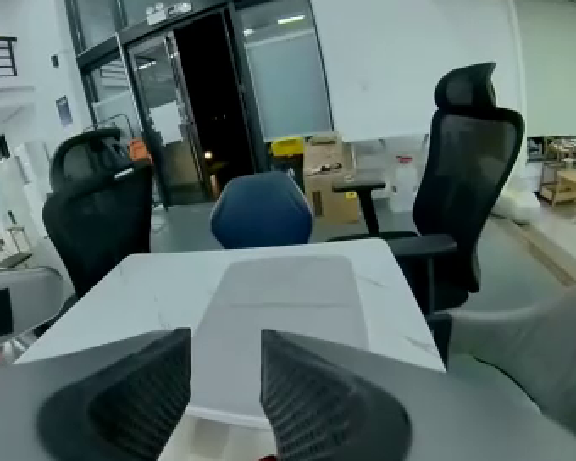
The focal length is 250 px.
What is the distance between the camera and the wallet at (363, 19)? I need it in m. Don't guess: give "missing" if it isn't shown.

missing

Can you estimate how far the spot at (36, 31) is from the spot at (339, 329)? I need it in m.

approx 5.22 m

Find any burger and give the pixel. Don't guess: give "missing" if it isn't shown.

missing

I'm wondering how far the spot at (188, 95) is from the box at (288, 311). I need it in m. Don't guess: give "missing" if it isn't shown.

It's about 3.35 m.

